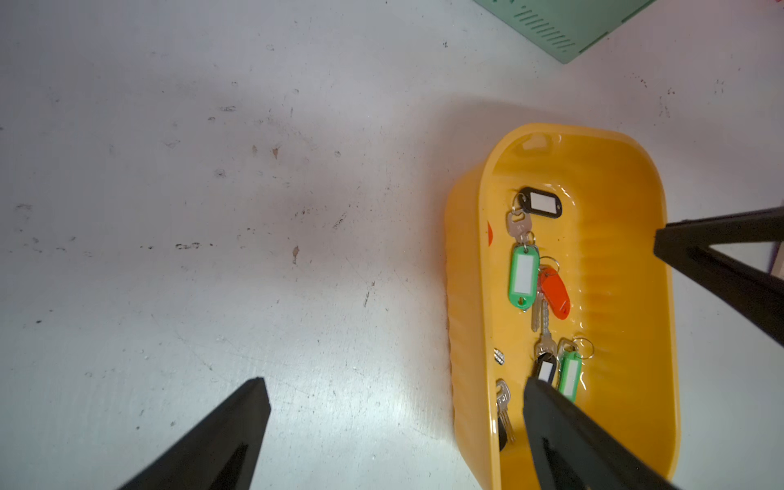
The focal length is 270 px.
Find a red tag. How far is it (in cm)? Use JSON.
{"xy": [553, 290], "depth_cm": 24.3}
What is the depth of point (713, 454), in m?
0.320
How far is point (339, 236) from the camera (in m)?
0.188
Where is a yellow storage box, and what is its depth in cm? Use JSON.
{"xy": [594, 167], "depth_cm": 21.7}
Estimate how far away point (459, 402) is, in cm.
19.5
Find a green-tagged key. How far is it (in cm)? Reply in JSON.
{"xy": [570, 363], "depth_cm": 24.2}
